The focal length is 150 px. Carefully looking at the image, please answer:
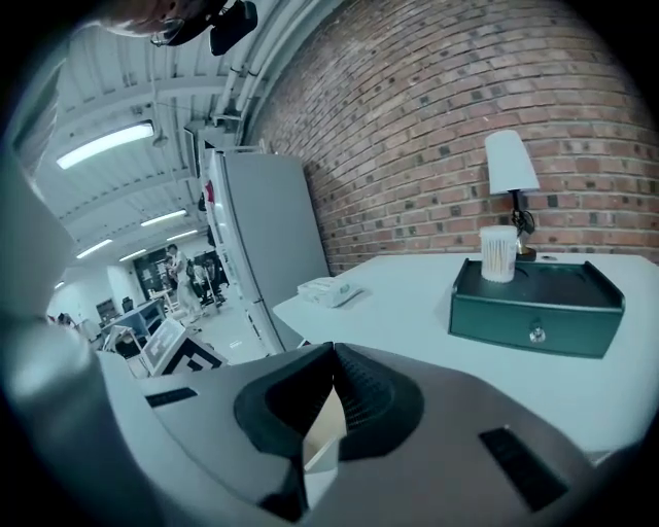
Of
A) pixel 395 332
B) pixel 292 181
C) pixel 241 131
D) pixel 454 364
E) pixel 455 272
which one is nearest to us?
pixel 454 364

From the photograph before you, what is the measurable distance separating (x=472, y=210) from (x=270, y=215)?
3.193 feet

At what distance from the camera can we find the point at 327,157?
888 millimetres

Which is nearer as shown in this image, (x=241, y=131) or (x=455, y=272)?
(x=455, y=272)

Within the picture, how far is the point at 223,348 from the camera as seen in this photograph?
5.078ft

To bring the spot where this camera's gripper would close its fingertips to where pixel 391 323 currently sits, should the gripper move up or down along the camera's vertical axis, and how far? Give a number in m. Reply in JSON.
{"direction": "down", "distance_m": 0.061}

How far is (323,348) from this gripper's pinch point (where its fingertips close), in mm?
13

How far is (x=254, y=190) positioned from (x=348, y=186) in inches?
21.10

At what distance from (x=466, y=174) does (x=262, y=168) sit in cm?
101.7

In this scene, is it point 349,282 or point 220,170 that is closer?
point 349,282

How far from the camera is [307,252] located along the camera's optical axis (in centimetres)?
101.7

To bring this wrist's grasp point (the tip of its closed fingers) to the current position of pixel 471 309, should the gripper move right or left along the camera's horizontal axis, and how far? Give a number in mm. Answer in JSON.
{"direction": "right", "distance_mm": 196}

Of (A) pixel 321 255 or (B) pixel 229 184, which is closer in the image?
(B) pixel 229 184

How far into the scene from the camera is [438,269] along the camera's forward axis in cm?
45.9

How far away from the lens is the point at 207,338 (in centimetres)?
184.8

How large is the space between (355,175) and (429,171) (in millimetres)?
396

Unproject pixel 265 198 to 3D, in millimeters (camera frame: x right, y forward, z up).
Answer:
(-385, 819, 377)

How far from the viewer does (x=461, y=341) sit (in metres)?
0.18

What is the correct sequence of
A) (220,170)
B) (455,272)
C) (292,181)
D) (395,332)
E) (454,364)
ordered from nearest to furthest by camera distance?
(454,364)
(395,332)
(455,272)
(220,170)
(292,181)

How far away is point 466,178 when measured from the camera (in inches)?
17.19

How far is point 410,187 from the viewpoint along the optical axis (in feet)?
2.02

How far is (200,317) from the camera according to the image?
2.72 metres

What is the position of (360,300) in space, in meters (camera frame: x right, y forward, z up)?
(0.076, 0.404, -0.097)

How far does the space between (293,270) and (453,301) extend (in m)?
0.87

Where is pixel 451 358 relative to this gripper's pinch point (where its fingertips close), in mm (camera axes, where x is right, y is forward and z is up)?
(167, 53, -75)

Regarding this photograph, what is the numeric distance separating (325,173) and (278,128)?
84.7 centimetres

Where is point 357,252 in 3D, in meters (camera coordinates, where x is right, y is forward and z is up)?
(0.161, 0.966, 0.068)
